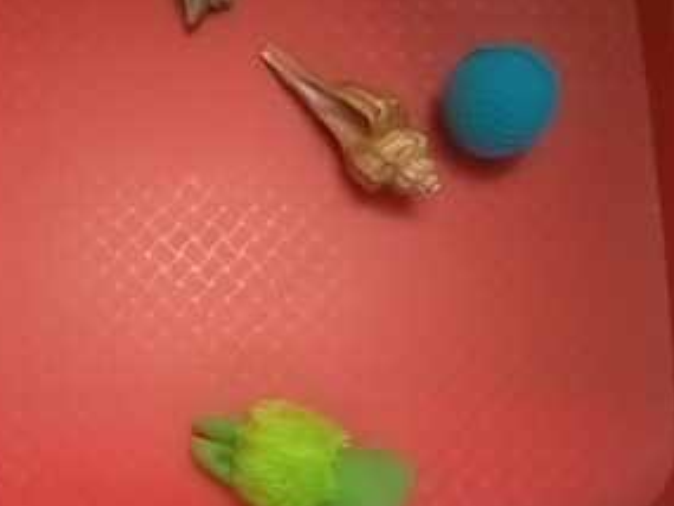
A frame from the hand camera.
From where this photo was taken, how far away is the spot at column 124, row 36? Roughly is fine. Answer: Approx. 31 centimetres.
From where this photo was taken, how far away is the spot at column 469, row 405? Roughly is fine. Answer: Approx. 30 centimetres.
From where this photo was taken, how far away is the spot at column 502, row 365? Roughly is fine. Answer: Approx. 30 centimetres.
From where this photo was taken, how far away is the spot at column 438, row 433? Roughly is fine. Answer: Approx. 29 centimetres.
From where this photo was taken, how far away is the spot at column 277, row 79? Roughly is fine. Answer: Approx. 31 centimetres.
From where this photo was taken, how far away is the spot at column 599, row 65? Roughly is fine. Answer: Approx. 34 centimetres.
